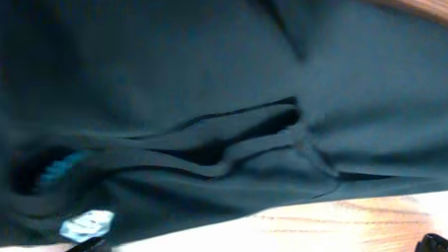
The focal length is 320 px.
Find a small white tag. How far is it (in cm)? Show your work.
Location: (86, 224)
Edge pixels: (61, 234), (113, 217)
Size in the image = √((113 - 61)² + (234 - 217)²) = 55 px
Actual size ≈ 3.0 cm
Distance from the camera = focal length × actual size / size in the image = 320 × 3.0 / 55 = 17.5 cm
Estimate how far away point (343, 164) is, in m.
0.24
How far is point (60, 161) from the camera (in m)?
0.17
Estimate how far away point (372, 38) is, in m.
0.20
